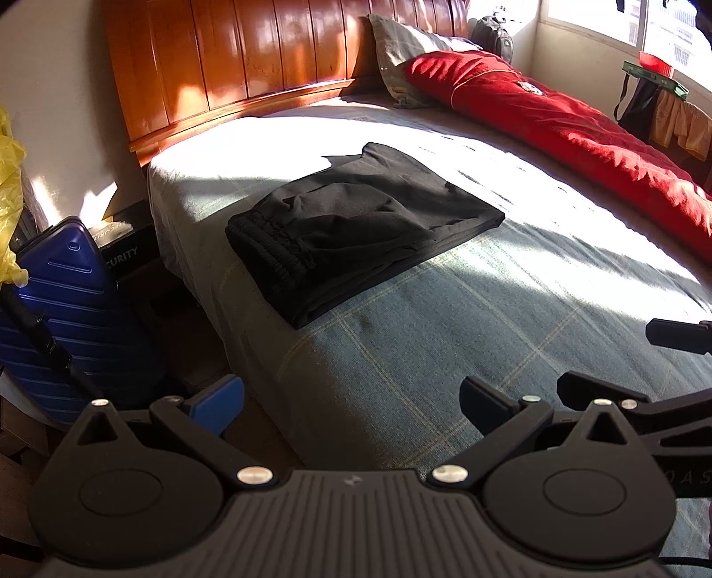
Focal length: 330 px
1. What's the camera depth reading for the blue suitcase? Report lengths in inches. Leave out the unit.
19.1
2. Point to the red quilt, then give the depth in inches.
(556, 129), 25.2 inches
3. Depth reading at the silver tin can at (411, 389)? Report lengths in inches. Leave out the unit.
not in frame
